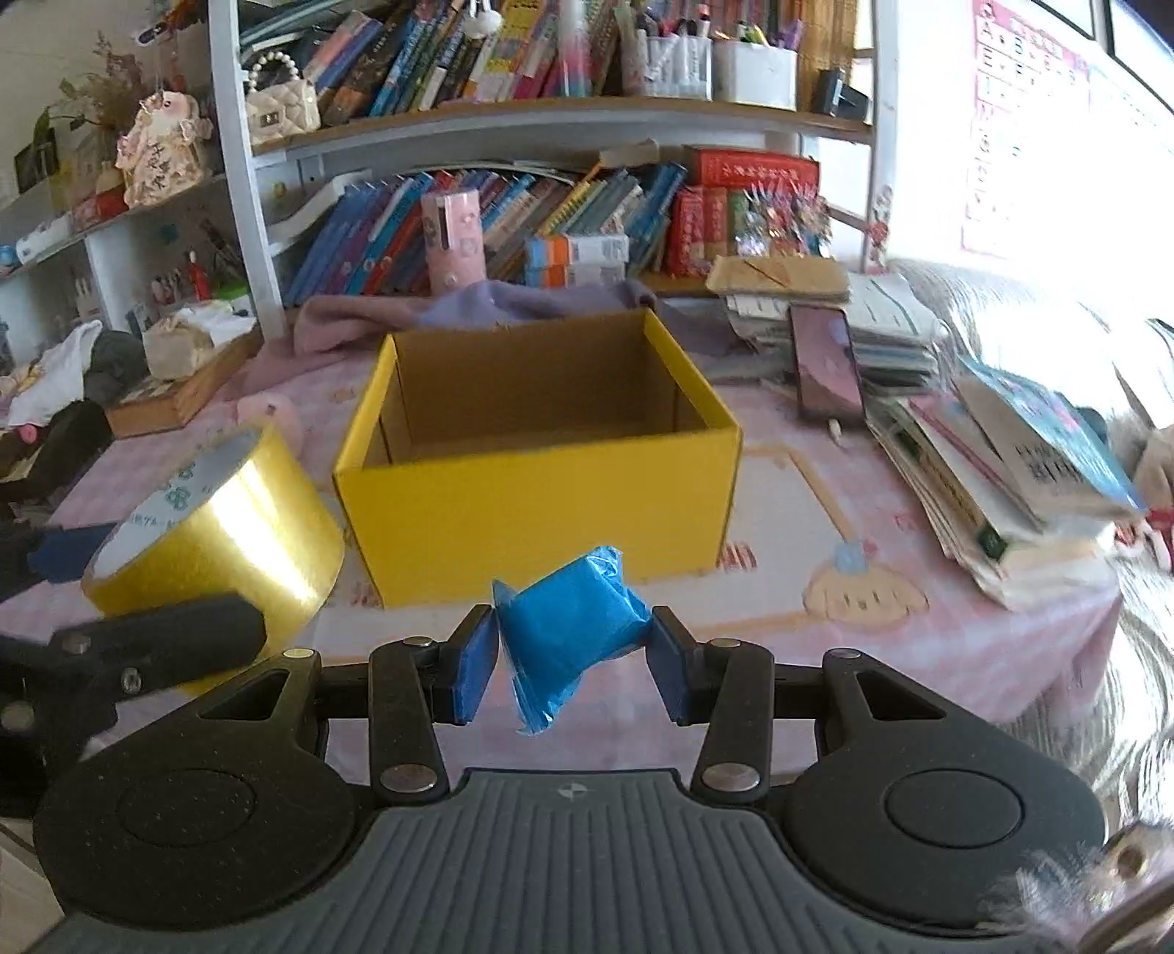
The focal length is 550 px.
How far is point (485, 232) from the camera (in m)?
0.762
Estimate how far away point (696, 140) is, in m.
0.823
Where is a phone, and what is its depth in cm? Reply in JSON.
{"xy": [830, 364], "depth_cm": 54.5}
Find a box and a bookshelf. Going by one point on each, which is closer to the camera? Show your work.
Box: at (536, 514), depth ≈ 32.7 cm
Bookshelf: at (514, 118), depth ≈ 68.5 cm
Compare the depths: 32.7 < 68.5
Closer to the camera: box
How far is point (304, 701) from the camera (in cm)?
7.2
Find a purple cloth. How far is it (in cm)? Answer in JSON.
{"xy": [478, 309], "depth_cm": 67.7}
